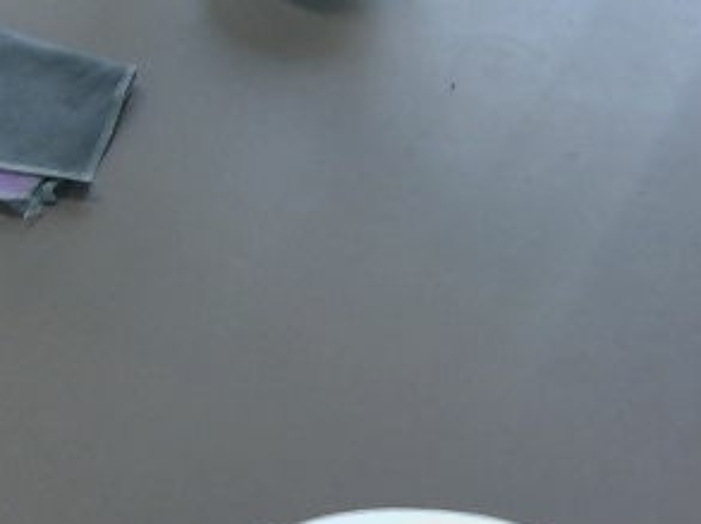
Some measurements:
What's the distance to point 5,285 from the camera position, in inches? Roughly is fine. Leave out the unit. 24
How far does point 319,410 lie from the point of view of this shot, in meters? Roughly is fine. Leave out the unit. 0.57
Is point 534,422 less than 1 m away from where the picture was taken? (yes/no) yes
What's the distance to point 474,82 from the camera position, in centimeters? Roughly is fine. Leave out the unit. 76
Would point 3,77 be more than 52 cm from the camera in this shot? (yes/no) yes
